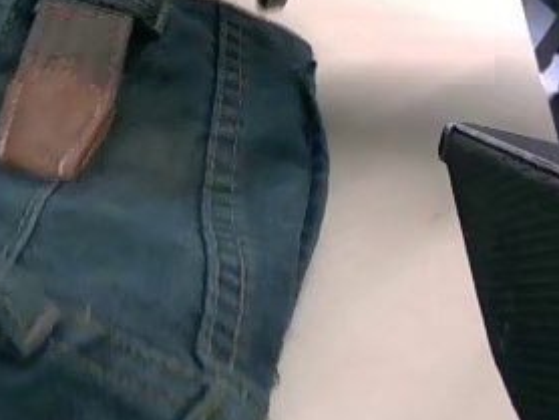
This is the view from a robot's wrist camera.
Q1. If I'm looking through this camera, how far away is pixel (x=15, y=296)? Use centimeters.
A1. approximately 19.0 centimeters

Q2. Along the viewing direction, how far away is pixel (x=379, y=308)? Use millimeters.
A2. approximately 266 millimeters

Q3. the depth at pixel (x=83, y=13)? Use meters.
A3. approximately 0.260 meters

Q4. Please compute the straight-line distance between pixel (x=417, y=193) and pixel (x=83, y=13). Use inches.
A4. approximately 5.7 inches

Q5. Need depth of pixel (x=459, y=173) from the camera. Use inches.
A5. approximately 3.8 inches

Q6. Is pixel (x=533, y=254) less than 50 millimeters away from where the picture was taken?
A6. no

